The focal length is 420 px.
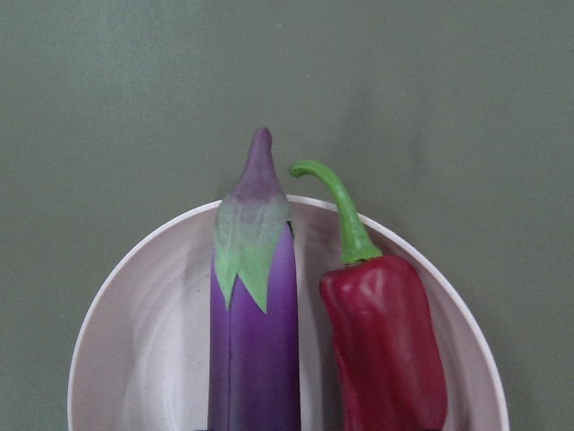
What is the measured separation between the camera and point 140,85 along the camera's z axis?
23.6cm

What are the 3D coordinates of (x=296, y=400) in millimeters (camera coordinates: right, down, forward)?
(4, 71, 161)

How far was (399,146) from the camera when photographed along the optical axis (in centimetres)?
20.1

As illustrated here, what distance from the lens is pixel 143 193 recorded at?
233 millimetres

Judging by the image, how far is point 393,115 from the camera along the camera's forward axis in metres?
0.20

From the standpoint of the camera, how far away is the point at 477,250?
19.2 cm

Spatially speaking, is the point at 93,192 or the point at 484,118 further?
the point at 93,192

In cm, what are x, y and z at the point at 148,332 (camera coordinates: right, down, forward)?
(-7.3, 6.0, 21.8)

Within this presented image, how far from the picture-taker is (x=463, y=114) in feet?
0.64

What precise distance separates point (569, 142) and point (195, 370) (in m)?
0.21

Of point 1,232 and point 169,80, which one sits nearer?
point 169,80

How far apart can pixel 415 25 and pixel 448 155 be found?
66mm

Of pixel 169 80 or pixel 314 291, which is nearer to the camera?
pixel 314 291

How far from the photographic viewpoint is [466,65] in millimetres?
196

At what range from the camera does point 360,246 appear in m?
0.17

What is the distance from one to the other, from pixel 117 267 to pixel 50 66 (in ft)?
0.46

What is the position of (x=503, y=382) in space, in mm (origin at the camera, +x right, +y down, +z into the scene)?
(97, 75, 187)

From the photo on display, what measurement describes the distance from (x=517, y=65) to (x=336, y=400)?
0.583ft

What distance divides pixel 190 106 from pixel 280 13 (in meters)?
0.07

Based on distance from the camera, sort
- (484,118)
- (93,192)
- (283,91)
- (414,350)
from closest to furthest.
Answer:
(414,350) → (484,118) → (283,91) → (93,192)

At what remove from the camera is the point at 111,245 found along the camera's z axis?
0.24 m

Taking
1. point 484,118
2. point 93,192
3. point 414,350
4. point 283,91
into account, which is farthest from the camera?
point 93,192

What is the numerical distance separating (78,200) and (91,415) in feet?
0.38
